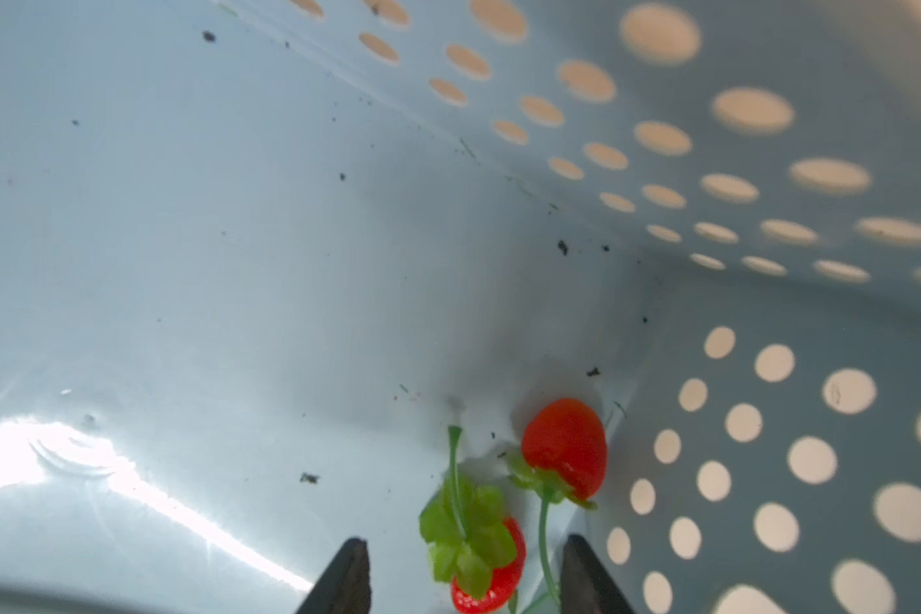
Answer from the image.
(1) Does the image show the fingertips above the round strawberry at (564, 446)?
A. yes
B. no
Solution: B
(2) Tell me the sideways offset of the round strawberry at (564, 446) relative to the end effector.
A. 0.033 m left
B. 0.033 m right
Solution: B
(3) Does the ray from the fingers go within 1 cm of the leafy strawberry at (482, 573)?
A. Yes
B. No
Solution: B
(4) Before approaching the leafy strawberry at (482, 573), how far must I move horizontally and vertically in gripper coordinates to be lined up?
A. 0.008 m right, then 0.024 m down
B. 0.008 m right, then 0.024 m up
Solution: A
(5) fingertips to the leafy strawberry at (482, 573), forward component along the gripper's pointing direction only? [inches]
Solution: 0.6 in
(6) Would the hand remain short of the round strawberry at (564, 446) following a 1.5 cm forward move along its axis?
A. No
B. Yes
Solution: B
